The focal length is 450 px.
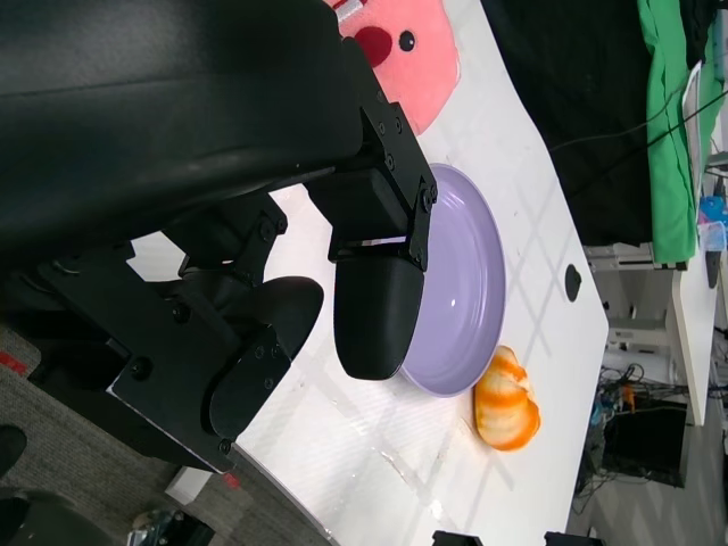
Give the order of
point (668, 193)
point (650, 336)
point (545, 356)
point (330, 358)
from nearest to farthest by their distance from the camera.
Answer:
point (330, 358) → point (545, 356) → point (668, 193) → point (650, 336)

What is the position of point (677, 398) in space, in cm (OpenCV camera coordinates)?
(174.2, 71.4, 253.3)

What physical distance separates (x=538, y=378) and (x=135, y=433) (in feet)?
1.927

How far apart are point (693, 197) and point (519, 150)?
62.6 cm

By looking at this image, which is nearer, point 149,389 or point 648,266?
point 149,389

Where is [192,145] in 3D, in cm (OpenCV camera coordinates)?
(-2.6, -1.9, 6.5)

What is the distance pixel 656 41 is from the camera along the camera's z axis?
73.3 cm

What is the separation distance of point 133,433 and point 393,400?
30.7cm

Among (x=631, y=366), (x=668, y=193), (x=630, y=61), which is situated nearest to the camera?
(x=630, y=61)

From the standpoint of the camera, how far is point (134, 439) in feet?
0.274

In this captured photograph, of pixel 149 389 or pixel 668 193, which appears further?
pixel 668 193

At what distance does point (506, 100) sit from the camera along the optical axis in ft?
1.813

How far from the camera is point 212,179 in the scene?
6.8cm

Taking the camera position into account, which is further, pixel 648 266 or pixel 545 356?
pixel 648 266

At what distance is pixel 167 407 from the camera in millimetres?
79

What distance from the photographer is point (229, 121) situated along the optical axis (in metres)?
0.069

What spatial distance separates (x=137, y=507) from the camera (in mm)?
889

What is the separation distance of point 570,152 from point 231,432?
969mm

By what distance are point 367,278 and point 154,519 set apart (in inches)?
38.89

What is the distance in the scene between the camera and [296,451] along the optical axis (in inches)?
11.75

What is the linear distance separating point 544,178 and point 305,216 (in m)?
0.442

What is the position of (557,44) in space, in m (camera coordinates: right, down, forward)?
(0.329, -0.401, 0.784)

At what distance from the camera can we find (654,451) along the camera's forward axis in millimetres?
2478
